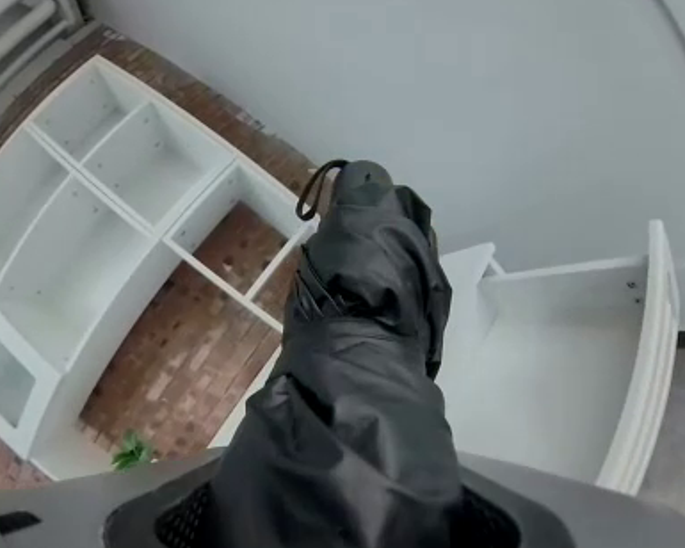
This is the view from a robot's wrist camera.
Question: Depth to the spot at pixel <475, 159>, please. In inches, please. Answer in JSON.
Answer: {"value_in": 26.3}

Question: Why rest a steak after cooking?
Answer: Resting lets the juices settle so the meat loses less of them when it is cut.

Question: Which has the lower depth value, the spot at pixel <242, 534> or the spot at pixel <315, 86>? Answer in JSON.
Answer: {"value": "spot at pixel <242, 534>"}

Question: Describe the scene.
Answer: A gripper holds a black folded umbrella with a wrist loop in the middle of the view. Behind it are white furniture with open compartments, a reddish brick-patterned surface and a plain pale wall. A bit of green foliage shows near the bottom left.

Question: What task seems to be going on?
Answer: Holding or moving a folded umbrella

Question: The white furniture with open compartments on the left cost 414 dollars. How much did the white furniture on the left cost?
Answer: It cost 414 dollars.

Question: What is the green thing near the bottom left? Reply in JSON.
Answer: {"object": "plant"}

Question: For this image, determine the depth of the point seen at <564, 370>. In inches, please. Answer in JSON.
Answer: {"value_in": 11.5}

